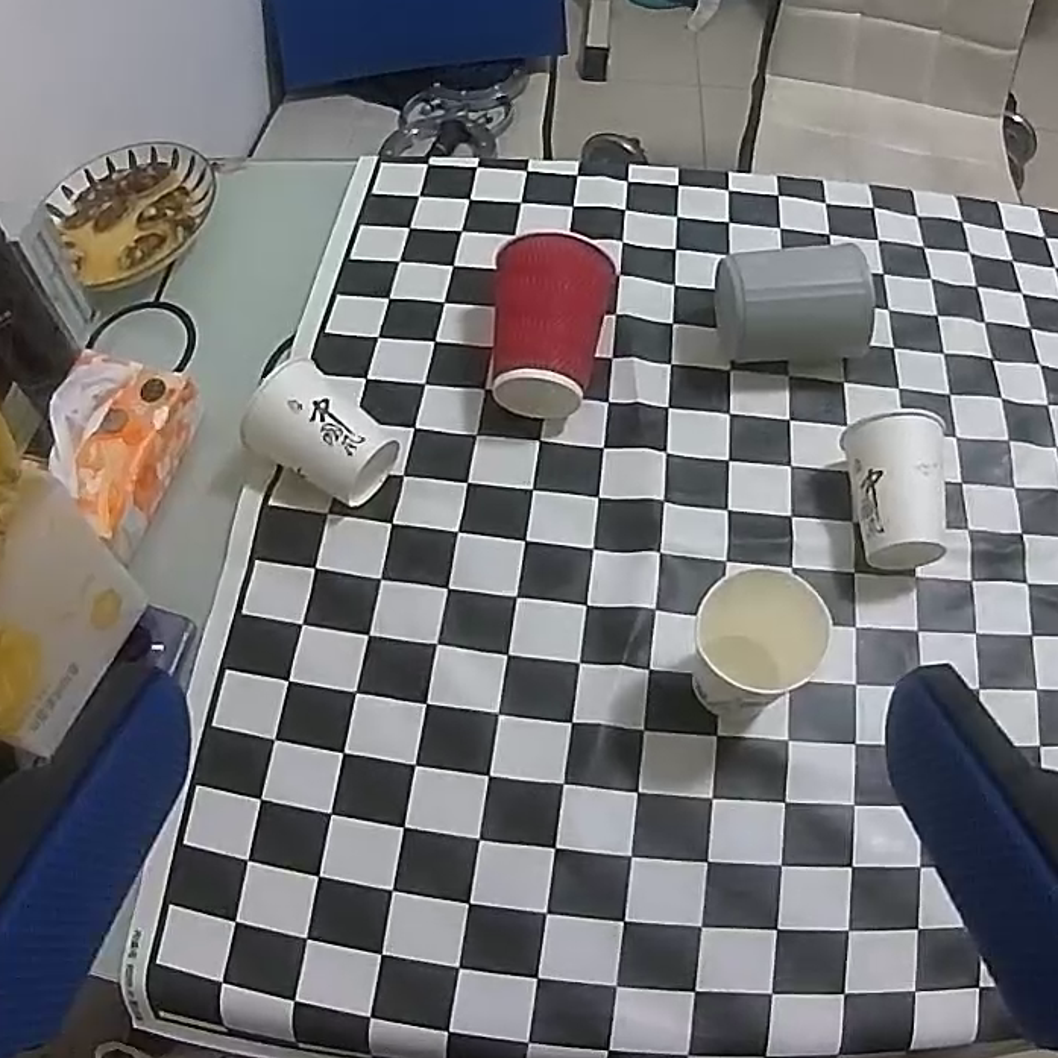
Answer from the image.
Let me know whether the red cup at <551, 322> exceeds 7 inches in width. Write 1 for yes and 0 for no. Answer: 0
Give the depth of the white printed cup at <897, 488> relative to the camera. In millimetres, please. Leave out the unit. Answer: 585
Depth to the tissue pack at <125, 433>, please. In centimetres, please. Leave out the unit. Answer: 61.7
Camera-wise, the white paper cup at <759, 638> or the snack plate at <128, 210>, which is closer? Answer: white paper cup
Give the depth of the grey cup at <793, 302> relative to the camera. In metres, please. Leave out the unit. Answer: 0.659
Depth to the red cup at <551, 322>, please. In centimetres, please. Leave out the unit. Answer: 65.4
